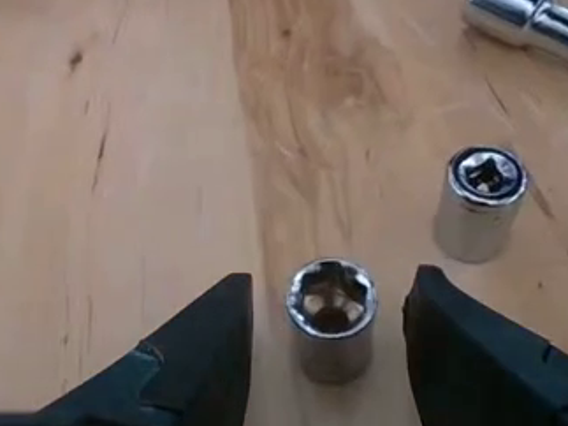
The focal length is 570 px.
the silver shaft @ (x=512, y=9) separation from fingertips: 3.8 inches.
